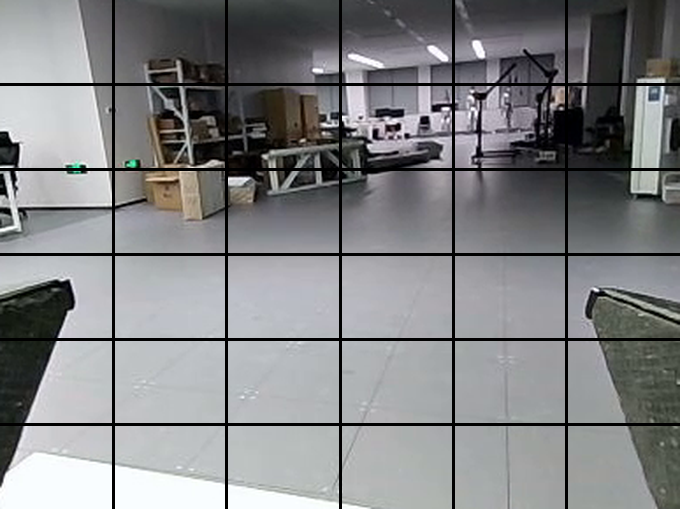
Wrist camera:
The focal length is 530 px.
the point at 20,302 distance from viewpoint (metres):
0.084
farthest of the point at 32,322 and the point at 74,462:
point at 74,462
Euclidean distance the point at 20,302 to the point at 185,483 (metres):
0.489
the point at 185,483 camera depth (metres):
0.513
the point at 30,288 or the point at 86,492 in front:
point at 30,288
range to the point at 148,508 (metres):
0.484
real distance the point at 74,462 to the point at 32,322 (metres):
0.557
